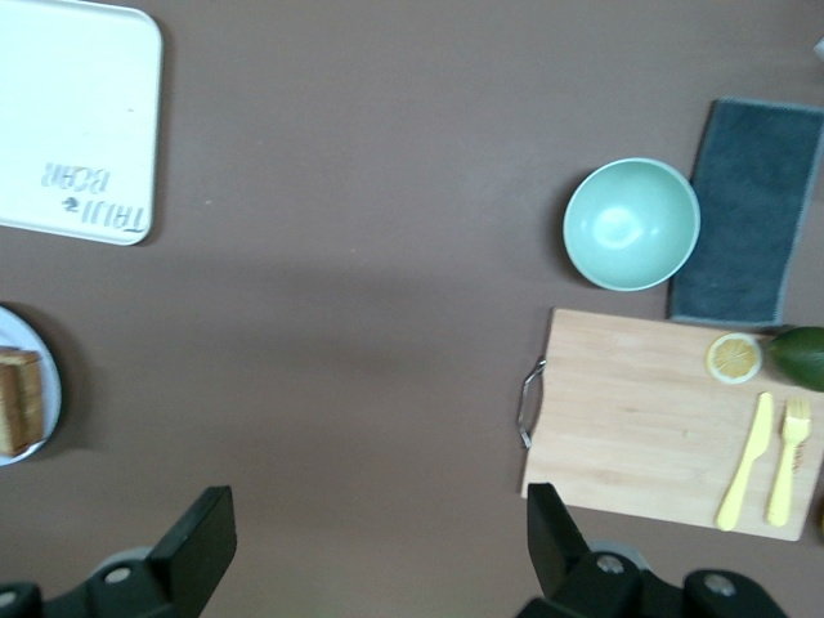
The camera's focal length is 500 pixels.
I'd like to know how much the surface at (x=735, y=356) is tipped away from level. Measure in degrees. approximately 1°
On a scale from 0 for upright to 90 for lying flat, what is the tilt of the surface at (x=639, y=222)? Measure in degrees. approximately 72°
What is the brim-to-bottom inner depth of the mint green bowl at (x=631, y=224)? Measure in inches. approximately 1.7 in
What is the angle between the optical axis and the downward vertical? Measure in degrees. approximately 11°
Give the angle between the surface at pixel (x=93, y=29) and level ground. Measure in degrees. approximately 1°
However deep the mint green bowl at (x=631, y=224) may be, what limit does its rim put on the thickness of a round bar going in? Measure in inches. approximately 4.8 in
